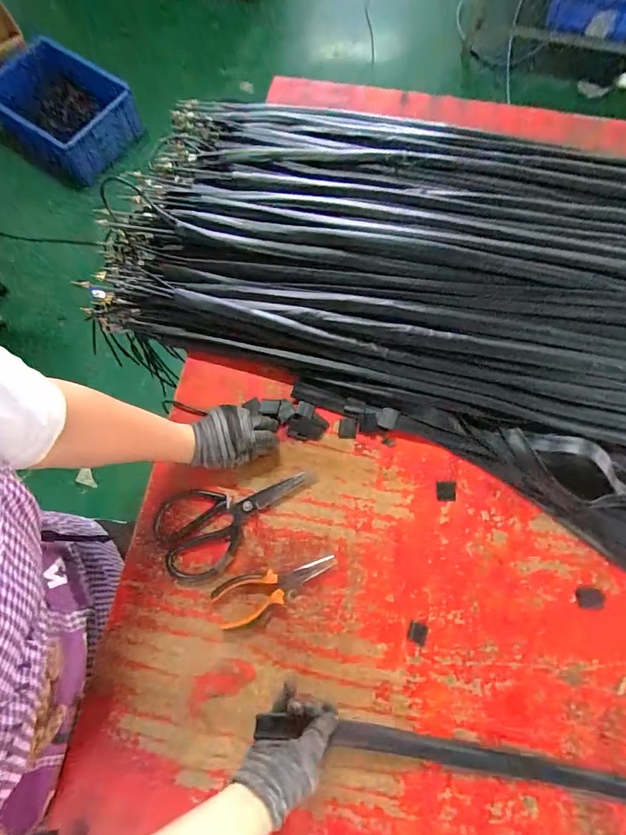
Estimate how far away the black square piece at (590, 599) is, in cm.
57.1
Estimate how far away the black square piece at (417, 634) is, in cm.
56.1
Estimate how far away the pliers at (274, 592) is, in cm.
57.3
